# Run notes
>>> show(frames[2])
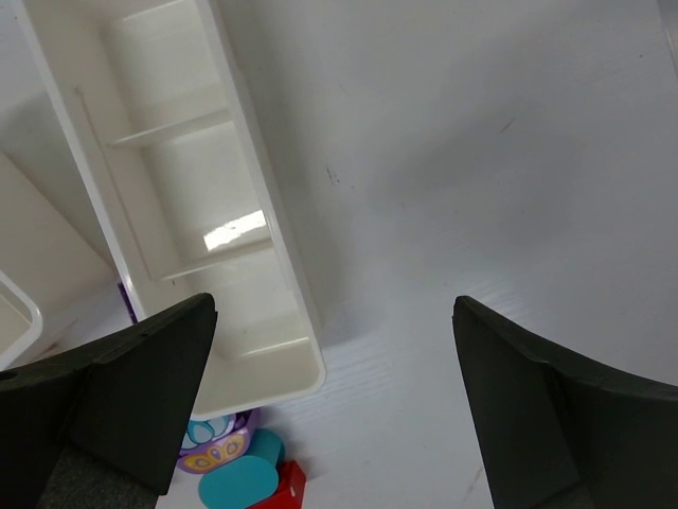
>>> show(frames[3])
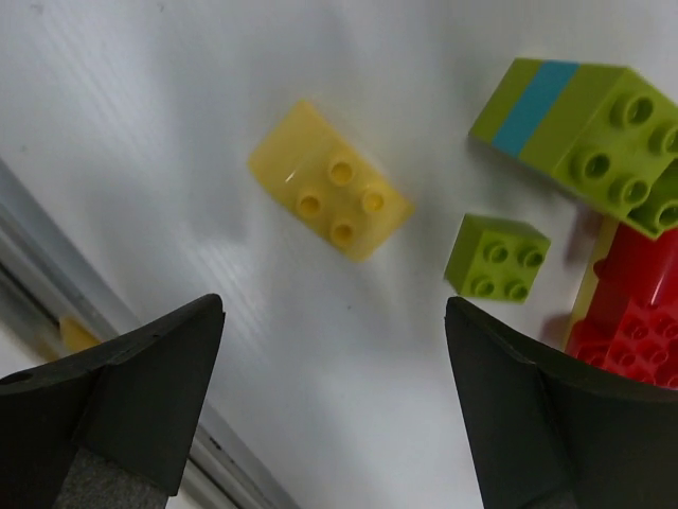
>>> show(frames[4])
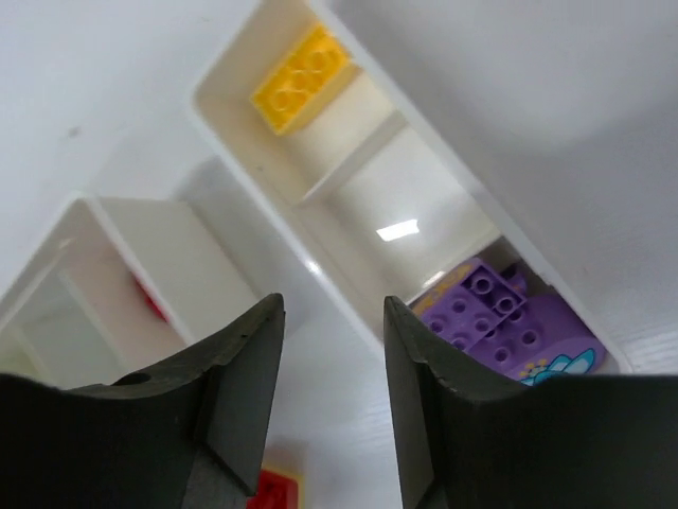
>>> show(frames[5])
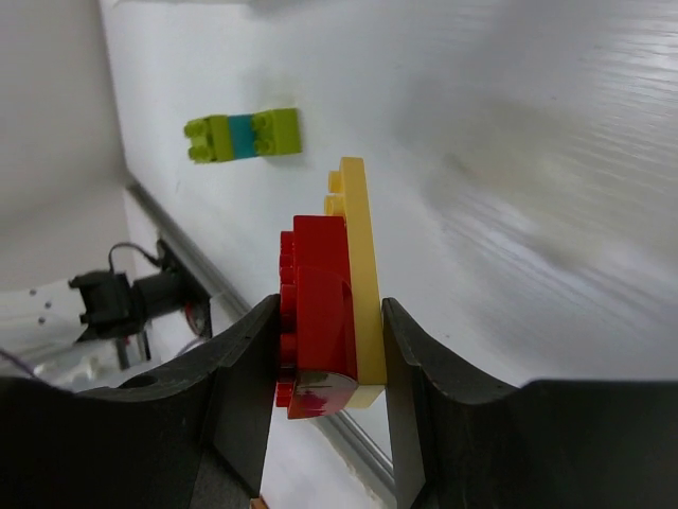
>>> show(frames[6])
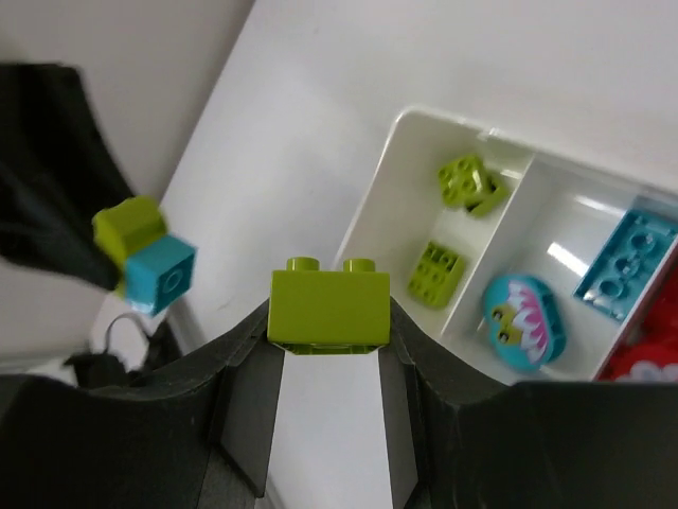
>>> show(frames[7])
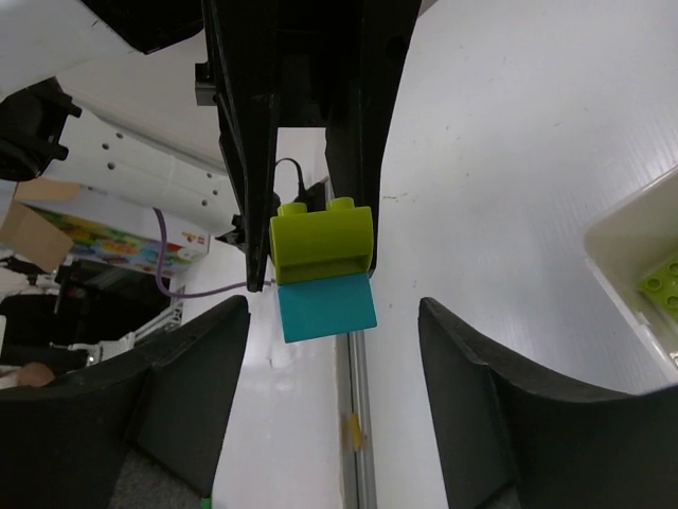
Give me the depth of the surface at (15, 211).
Approx. 70.7 centimetres
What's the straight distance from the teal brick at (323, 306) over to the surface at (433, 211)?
Approx. 35.2 centimetres
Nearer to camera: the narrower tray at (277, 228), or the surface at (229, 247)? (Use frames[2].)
The narrower tray at (277, 228)
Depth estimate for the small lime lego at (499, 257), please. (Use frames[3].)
Approx. 17.1 centimetres
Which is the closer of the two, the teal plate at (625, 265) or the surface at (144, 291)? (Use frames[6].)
The surface at (144, 291)
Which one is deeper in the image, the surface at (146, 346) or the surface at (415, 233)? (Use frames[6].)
The surface at (146, 346)
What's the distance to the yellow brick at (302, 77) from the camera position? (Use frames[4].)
Approx. 25.2 centimetres
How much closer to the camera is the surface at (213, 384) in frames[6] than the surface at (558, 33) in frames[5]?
7.8 centimetres
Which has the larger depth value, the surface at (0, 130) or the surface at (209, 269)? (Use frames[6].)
The surface at (209, 269)
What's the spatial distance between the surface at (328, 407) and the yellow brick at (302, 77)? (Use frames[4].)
Approx. 23.6 centimetres
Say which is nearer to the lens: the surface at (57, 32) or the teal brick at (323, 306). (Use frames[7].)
The teal brick at (323, 306)
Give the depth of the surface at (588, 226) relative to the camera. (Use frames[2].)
Approx. 28.7 centimetres
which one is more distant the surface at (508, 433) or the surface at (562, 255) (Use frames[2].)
The surface at (562, 255)
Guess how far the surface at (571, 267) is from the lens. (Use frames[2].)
Approx. 29.3 centimetres
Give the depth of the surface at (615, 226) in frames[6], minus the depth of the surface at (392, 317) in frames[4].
14.3 centimetres
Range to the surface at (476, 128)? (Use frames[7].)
Approx. 46.1 centimetres
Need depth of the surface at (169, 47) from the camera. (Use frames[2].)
Approx. 26.7 centimetres
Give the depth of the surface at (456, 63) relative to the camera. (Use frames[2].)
Approx. 26.8 centimetres
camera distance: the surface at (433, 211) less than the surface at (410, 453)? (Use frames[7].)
No
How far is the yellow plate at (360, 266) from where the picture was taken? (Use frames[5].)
Approx. 14.2 centimetres
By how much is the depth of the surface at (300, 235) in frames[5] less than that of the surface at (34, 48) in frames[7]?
10.2 centimetres
